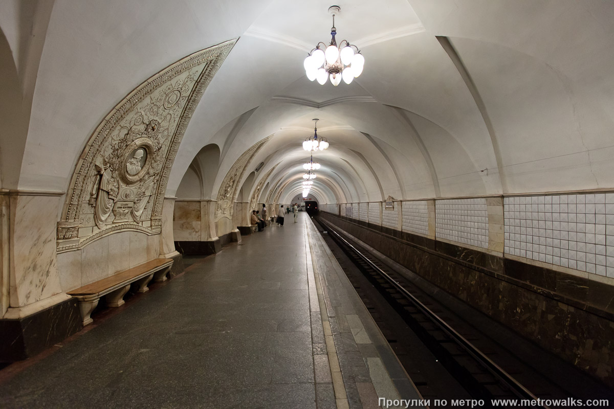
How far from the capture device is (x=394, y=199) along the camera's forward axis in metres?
10.6

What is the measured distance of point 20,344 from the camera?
104 inches

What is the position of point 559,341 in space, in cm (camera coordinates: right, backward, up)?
(313, -347, -170)

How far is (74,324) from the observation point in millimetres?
3205

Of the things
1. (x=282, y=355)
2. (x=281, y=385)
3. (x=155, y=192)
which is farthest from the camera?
(x=155, y=192)

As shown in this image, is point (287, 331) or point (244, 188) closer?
point (287, 331)

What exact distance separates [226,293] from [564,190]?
5.14m

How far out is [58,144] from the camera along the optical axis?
2.85 metres

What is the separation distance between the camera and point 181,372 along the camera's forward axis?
2459mm

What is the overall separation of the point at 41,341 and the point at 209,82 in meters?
3.86

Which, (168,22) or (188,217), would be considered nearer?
(168,22)

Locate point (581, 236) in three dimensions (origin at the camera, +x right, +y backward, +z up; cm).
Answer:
(341, -348, -40)

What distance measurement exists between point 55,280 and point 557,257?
246 inches

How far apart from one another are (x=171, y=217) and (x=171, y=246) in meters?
0.61

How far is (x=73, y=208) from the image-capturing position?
3.34 m

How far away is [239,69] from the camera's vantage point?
186 inches

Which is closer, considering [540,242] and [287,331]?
[287,331]

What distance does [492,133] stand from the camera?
4.61m

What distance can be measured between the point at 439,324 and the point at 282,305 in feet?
9.15

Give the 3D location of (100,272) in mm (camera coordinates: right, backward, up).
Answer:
(-2904, -3936, -961)

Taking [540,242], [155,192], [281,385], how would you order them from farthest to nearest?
[155,192] → [540,242] → [281,385]

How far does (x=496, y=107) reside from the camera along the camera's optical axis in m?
4.24

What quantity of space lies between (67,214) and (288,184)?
1082 inches
